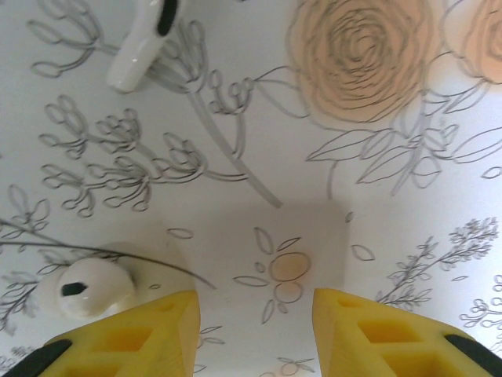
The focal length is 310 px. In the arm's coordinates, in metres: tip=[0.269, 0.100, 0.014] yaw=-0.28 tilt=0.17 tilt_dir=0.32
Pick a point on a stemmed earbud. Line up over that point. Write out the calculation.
Stemmed earbud: pixel (141, 43)
Where the gripper would land: (254, 294)
Gap right in the picture ≈ -0.025 m
Gap up in the picture ≈ 0.072 m
Picture right, in the arm's axes = (cos(yaw), sin(yaw)) = (cos(-0.28), sin(-0.28)) = (0.961, -0.276)
Picture up, in the arm's axes = (-sin(yaw), cos(yaw)) = (0.276, 0.961)
Move = gap right × picture right + gap up × picture up = -0.025 × (0.961, -0.276) + 0.072 × (0.276, 0.961) = (-0.004, 0.076) m
New position = tip + move = (0.269, 0.100) + (-0.004, 0.076) = (0.265, 0.176) m
Length of the move = √((-0.004)² + 0.076²) = 0.076 m
Already lined up (within 0.02 m)? 0.076 ≥ 0.02, so no
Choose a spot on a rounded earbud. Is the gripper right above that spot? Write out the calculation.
Rounded earbud: pixel (88, 287)
Where the gripper would land: (254, 294)
Gap right in the picture ≈ -0.047 m
Gap up in the picture ≈ 0.011 m
Picture right, in the arm's axes = (cos(yaw), sin(yaw)) = (cos(-0.28), sin(-0.28)) = (0.961, -0.276)
Picture up, in the arm's axes = (-sin(yaw), cos(yaw)) = (0.276, 0.961)
Move = gap right × picture right + gap up × picture up = -0.047 × (0.961, -0.276) + 0.011 × (0.276, 0.961) = (-0.042, 0.024) m
New position = tip + move = (0.269, 0.100) + (-0.042, 0.024) = (0.227, 0.124) m
Length of the move = √((-0.042)² + 0.024²) = 0.048 m
Lined up (within 0.02 m)? 0.048 ≥ 0.02, so no
